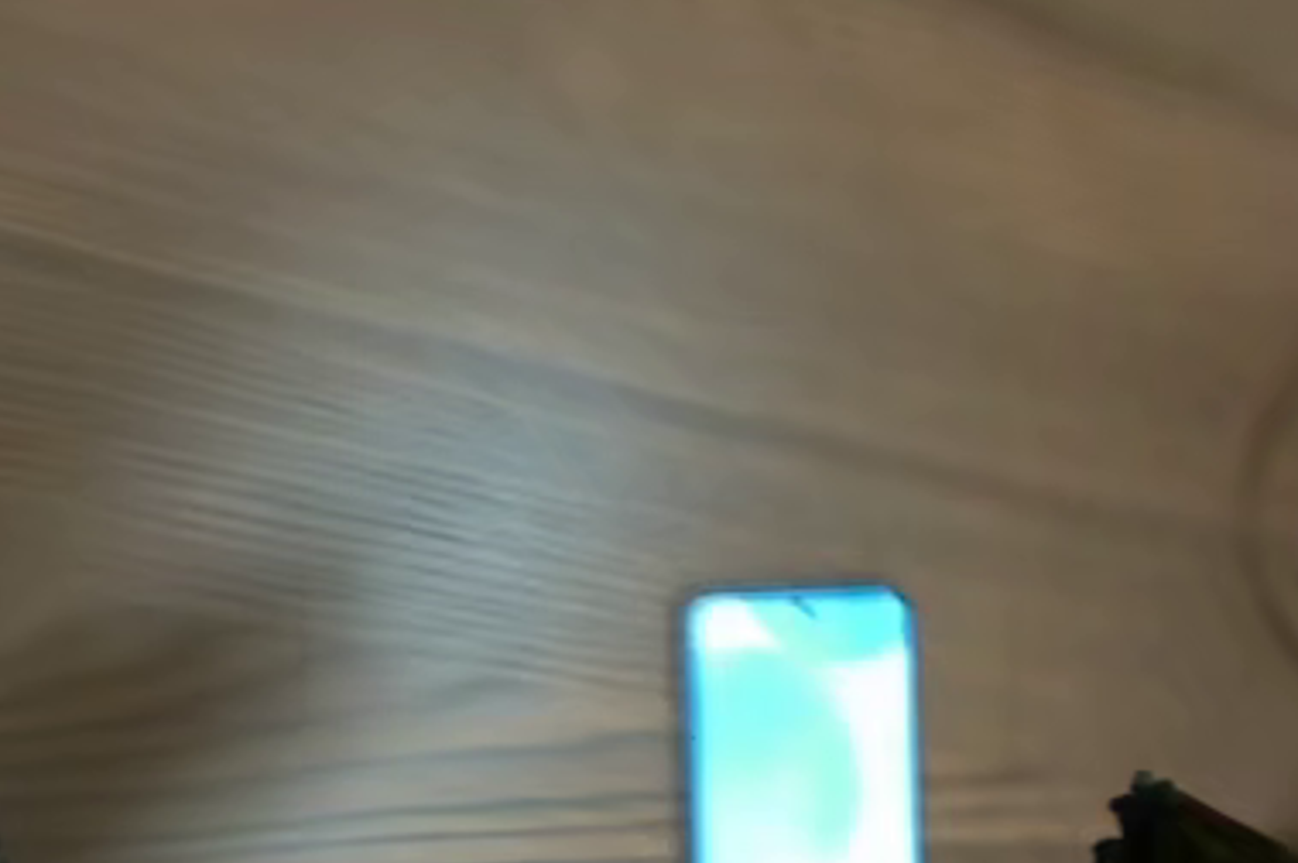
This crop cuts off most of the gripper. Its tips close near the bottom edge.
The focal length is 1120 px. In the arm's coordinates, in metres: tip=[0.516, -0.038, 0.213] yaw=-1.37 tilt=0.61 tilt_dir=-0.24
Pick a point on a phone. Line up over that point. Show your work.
Phone: pixel (799, 655)
Where the gripper would land: (288, 647)
Offset right in the picture: about 0.150 m
Offset up in the picture: about -0.003 m
Picture right, in the arm's axes = (cos(yaw), sin(yaw)) = (cos(-1.37), sin(-1.37)) = (0.199, -0.980)
Picture up, in the arm's axes = (-sin(yaw), cos(yaw)) = (0.980, 0.199)
Move = offset right * picture right + offset up * picture up = 0.150 * (0.199, -0.980) + (-0.003) * (0.980, 0.199) = (0.027, -0.148) m
New position = tip + move = (0.516, -0.038) + (0.027, -0.148) = (0.543, -0.186) m
Distance to move = sqrt(0.027^2 + (-0.148)^2) = 0.150 m
Lined up before moving (within 0.02 m)? 0.150 >= 0.02, so no
